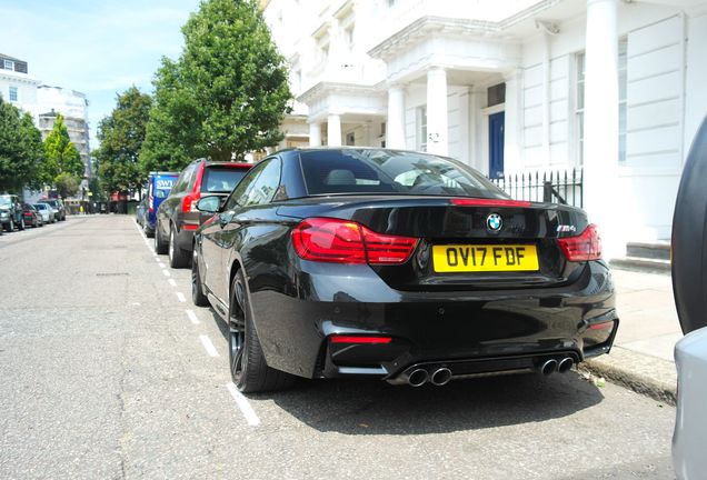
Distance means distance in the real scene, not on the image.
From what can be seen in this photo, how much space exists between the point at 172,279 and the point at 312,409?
6.38m

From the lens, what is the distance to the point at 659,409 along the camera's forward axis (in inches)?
147

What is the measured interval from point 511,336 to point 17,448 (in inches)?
103

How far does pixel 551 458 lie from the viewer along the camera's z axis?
301 centimetres

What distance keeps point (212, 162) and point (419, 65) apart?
5.77 meters

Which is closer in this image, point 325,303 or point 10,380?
point 325,303

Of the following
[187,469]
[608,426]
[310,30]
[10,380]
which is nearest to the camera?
[187,469]

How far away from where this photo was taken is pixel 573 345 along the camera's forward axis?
3.30m

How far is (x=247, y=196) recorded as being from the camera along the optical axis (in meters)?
4.89

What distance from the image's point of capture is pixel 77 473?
285 centimetres

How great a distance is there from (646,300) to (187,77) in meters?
18.6

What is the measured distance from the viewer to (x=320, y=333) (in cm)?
297

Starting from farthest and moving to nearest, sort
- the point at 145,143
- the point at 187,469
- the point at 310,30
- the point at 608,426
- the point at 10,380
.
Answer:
the point at 145,143 → the point at 310,30 → the point at 10,380 → the point at 608,426 → the point at 187,469

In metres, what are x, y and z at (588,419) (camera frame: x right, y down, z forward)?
(1.37, 1.05, 3.55)

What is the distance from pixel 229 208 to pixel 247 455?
2.76 m

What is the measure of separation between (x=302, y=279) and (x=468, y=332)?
0.87 m

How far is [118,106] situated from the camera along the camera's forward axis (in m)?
68.1

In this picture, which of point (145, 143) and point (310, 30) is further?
point (145, 143)

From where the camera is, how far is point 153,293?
26.7 ft

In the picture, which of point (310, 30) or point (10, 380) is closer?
point (10, 380)

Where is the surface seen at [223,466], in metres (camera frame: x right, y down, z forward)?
(-0.62, 1.09, 2.93)

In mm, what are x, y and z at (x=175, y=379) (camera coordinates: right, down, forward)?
(-1264, 988, 4312)

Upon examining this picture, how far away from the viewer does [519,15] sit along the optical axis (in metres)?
12.4
